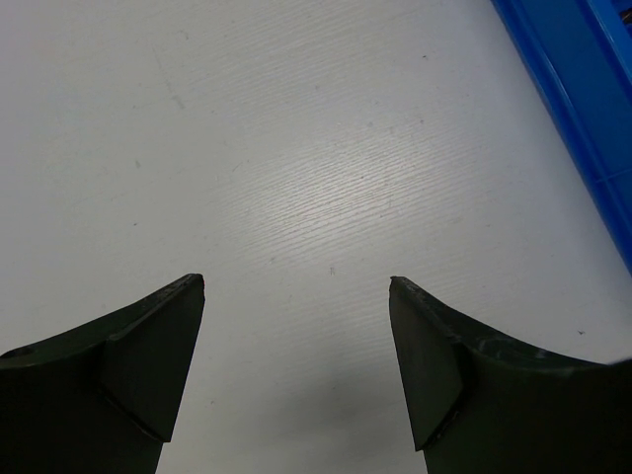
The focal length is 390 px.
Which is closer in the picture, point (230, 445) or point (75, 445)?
point (75, 445)

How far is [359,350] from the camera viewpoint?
297 millimetres

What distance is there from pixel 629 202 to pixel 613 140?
0.040 meters

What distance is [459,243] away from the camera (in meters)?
0.294

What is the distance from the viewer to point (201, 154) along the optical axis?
32.7 cm

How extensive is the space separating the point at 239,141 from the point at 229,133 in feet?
0.037

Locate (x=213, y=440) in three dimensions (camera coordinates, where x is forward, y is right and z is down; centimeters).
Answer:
(30.7, -7.5, 15.9)

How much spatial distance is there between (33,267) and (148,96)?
0.182 meters

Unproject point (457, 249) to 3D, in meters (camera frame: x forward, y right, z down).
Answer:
(0.294, 0.113, 0.007)

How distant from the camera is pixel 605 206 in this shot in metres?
0.266

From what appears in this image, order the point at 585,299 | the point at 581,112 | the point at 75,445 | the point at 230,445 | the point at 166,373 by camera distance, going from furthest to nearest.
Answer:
the point at 230,445 → the point at 585,299 → the point at 581,112 → the point at 166,373 → the point at 75,445

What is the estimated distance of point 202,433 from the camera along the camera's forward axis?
0.308 m

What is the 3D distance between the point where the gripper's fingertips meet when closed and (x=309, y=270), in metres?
0.158

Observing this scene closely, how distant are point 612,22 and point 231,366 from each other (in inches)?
13.00

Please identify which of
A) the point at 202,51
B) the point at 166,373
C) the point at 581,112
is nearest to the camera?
the point at 166,373

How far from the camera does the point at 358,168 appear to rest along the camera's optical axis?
30.9 centimetres

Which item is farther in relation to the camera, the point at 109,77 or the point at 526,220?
the point at 109,77

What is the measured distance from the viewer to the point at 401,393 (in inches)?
11.46

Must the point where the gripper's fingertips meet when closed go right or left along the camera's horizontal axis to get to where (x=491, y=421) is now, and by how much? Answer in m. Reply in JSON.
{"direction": "right", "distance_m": 0.037}

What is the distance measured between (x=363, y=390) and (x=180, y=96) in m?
0.287

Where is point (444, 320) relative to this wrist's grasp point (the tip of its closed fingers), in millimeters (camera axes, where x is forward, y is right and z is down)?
(-53, 39, 3)

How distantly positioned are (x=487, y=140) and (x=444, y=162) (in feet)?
0.119

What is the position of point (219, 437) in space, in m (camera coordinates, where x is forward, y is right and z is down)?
(0.306, -0.071, 0.157)

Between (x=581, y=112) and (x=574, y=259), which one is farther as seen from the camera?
(x=574, y=259)

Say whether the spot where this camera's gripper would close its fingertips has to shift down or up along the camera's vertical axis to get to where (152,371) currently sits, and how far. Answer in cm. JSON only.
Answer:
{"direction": "down", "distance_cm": 1.8}

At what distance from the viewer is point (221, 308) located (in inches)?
12.36

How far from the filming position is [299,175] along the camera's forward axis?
1.032 feet
